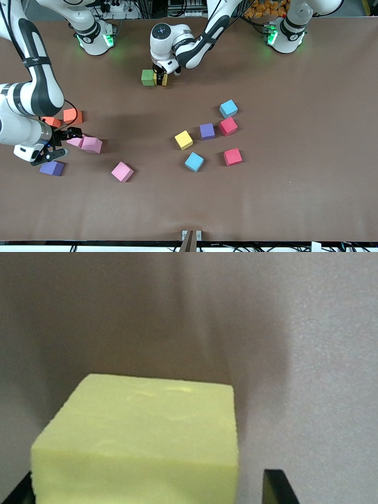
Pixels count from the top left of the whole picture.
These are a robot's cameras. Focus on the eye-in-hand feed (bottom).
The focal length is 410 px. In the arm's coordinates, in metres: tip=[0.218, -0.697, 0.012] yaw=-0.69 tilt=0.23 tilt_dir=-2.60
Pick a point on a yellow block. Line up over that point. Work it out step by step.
Yellow block: pixel (135, 488)
Where the gripper would land: (158, 494)
Gap right in the image ≈ -0.001 m
Gap up in the image ≈ 0.030 m
Image right, in the arm's axes = (cos(yaw), sin(yaw)) = (cos(-0.69), sin(-0.69)) = (0.771, -0.637)
Image up, in the arm's axes = (-sin(yaw), cos(yaw)) = (0.637, 0.771)
Move = gap right × image right + gap up × image up = -0.001 × (0.771, -0.637) + 0.030 × (0.637, 0.771) = (0.018, 0.024) m
Target = tip + move = (0.218, -0.697) + (0.018, 0.024) = (0.236, -0.673) m
Length of the move = √(0.018² + 0.024²) = 0.030 m
Lined up before moving (within 0.02 m)? 0.030 ≥ 0.02, so no
